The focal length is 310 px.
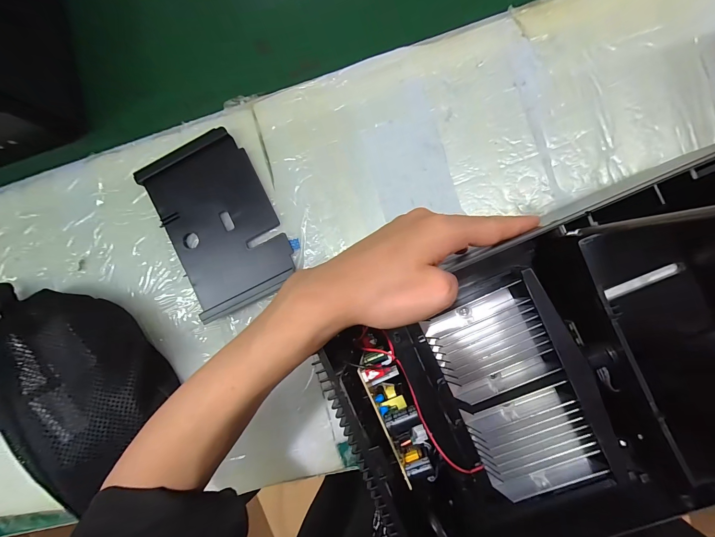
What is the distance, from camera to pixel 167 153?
34.9cm

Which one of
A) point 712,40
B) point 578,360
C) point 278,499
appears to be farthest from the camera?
point 278,499

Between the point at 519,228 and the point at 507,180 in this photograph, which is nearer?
the point at 519,228

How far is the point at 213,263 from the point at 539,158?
365 mm

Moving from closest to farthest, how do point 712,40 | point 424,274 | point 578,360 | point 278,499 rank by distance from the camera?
point 424,274
point 578,360
point 712,40
point 278,499

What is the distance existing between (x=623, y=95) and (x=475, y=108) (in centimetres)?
14.1

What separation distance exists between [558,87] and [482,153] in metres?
0.097

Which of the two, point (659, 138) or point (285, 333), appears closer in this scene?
point (285, 333)

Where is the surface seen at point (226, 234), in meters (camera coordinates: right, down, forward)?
(-0.147, -0.038, 0.348)

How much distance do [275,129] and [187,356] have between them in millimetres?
279

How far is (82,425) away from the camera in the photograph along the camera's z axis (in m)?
0.302

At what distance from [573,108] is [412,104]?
15.9 centimetres

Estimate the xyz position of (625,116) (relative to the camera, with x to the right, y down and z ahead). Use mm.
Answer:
(264, -150, 306)

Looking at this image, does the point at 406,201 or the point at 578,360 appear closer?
the point at 578,360

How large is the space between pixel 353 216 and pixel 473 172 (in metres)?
0.133

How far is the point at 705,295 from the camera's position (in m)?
0.291

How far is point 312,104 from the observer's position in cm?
33.8

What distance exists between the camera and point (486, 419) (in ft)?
0.768

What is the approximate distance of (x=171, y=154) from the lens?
350 millimetres

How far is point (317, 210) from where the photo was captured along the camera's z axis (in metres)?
0.341

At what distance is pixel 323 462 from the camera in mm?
352

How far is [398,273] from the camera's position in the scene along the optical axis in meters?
0.173

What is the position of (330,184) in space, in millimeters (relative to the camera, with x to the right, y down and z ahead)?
(-29, -92, 337)
